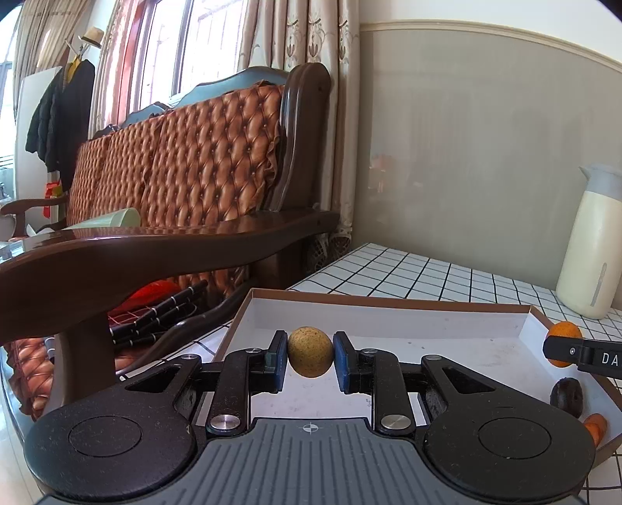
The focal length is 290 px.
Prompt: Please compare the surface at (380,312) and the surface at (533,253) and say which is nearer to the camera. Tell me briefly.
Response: That's the surface at (380,312).

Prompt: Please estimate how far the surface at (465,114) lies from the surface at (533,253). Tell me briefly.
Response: 329 mm or so.

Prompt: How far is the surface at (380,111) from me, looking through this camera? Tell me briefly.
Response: The camera is 587 mm from the surface at (380,111).

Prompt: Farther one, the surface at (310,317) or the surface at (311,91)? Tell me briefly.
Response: the surface at (311,91)

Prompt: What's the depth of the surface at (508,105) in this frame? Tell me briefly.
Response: The camera is 432 mm from the surface at (508,105).

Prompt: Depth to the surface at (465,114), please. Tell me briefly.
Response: Close to 492 mm.

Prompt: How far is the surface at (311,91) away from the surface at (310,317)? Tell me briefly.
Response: Just about 475 mm.

